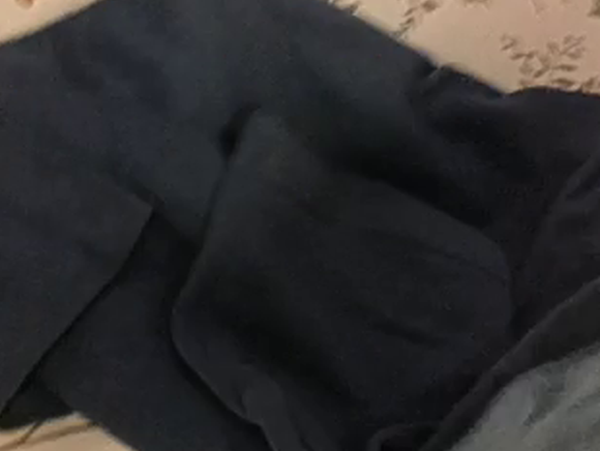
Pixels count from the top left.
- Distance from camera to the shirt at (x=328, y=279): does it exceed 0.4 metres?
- Nope.
